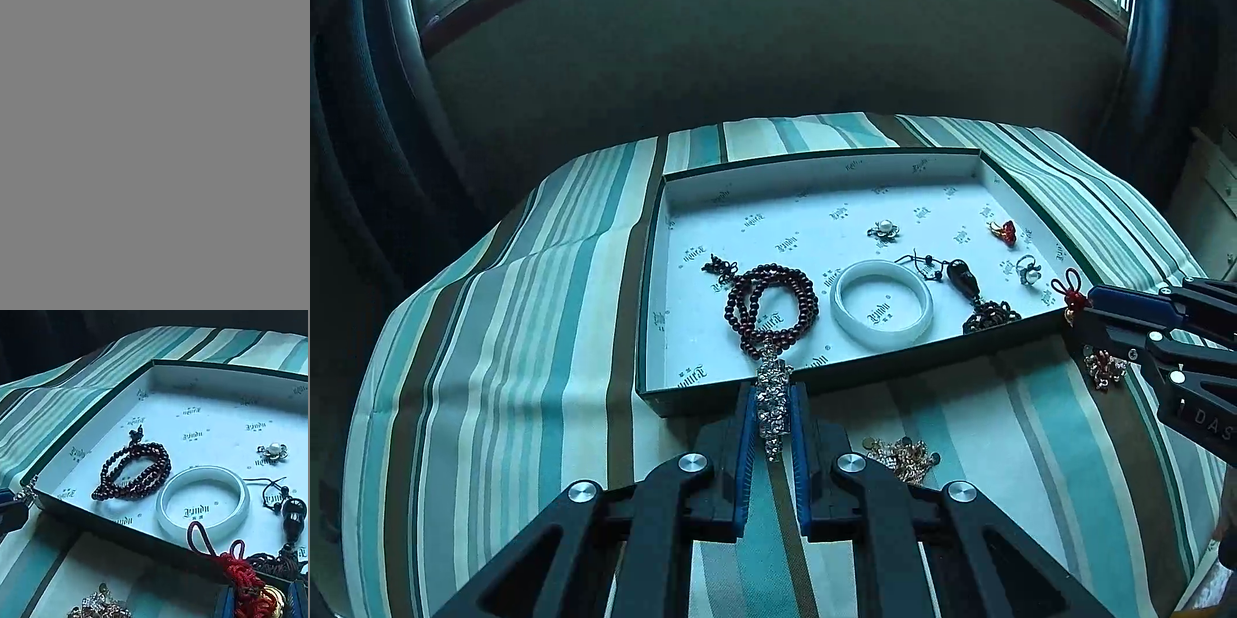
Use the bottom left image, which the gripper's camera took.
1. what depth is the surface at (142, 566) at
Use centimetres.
Roughly 22.1 cm from the viewpoint.
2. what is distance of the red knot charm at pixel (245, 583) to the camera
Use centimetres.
The depth is 11.2 cm.
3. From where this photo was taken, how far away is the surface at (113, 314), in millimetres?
The surface at (113, 314) sits about 943 mm away.
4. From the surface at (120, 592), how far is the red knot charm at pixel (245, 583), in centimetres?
12.1 cm or so.
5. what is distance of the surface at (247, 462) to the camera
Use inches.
Maybe 10.4 in.
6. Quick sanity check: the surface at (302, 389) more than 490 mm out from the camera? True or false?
false
